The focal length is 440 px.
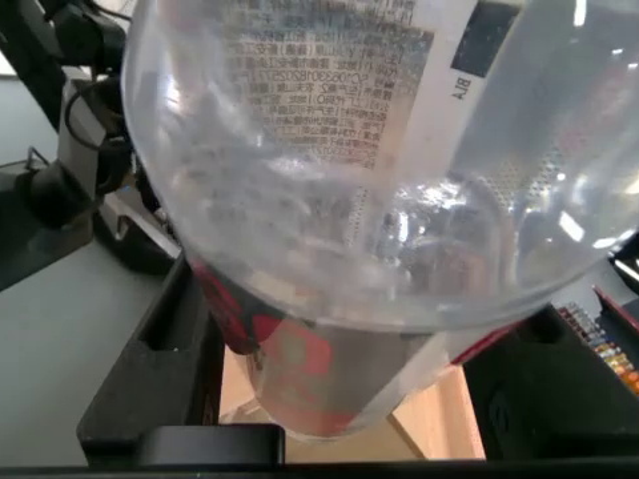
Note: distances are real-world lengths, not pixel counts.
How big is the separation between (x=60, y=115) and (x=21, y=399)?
1012 mm

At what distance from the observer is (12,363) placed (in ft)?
3.898

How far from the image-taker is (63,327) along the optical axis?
4.549 feet

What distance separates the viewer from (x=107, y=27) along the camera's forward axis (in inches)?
19.37

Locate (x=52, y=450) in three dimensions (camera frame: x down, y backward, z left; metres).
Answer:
(0.580, -1.141, 0.732)

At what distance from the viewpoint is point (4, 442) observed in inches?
41.66

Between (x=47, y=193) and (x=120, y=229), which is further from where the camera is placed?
(x=120, y=229)

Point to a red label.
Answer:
(297,359)

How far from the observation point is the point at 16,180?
1.819 ft

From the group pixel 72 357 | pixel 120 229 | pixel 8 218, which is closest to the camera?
pixel 8 218

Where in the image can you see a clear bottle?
(402,200)

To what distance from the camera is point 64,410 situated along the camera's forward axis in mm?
1231

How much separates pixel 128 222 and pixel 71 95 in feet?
4.267

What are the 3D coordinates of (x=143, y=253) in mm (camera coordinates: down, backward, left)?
(60, -1804, 750)

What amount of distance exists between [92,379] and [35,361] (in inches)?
7.35

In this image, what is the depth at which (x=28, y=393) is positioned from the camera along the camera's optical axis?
1176 mm

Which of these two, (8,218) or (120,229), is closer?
(8,218)

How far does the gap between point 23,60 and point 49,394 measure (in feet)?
3.526

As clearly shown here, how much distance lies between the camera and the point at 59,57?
507 millimetres
